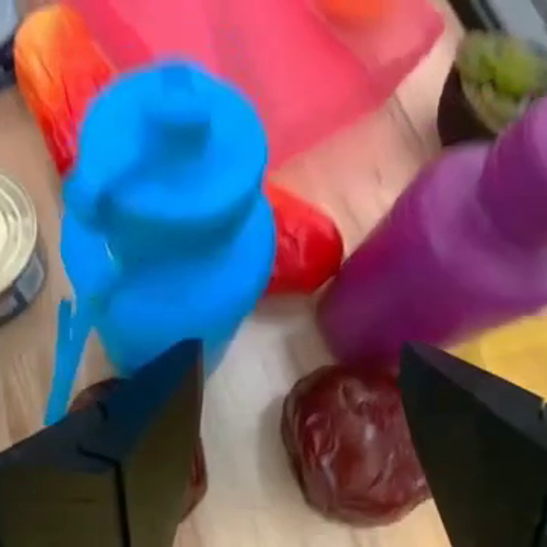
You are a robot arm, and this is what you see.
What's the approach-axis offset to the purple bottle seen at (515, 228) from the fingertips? 6.4 centimeters more.
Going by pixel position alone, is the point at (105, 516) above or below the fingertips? In the picture, the point at (105, 516) is below the fingertips.
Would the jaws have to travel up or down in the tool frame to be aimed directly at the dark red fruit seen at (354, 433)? It's down in the gripper's frame.
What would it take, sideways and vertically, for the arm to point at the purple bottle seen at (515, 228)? 7.6 centimeters right and 1.2 centimeters up.
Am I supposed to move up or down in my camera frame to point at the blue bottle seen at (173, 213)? Up, in the camera frame.
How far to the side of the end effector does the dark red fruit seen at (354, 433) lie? Just about 3.2 centimeters right.
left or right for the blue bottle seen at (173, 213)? Confirmed: left.
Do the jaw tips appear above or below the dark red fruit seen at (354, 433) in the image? In the image, the jaw tips are above the dark red fruit seen at (354, 433).
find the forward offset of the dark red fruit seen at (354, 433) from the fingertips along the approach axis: Roughly 8.4 centimeters ahead of the tips.
